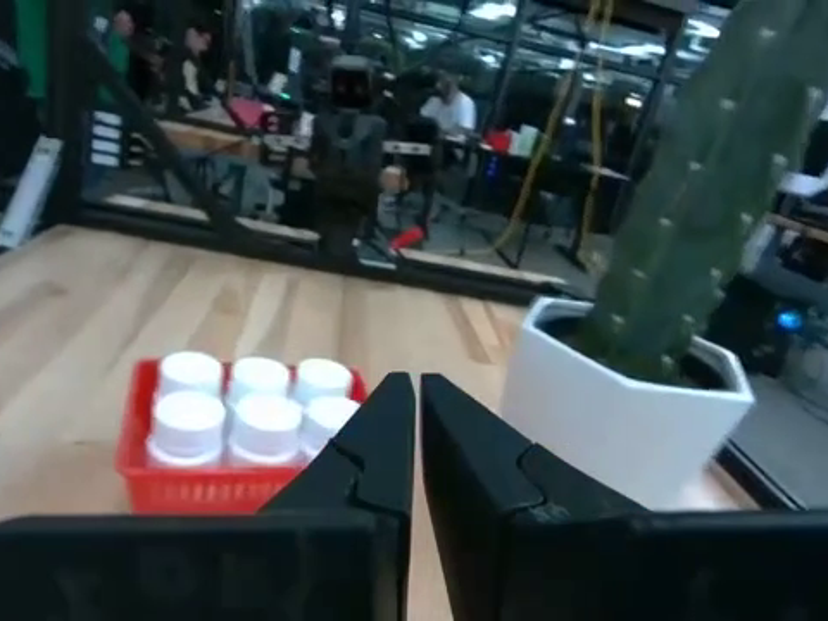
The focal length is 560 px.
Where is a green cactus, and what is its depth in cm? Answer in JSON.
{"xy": [754, 95], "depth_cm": 27.1}
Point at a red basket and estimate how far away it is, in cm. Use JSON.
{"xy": [207, 490], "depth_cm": 29.4}
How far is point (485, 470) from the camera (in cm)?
6.9
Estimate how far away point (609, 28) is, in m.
3.807
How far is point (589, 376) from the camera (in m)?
0.305
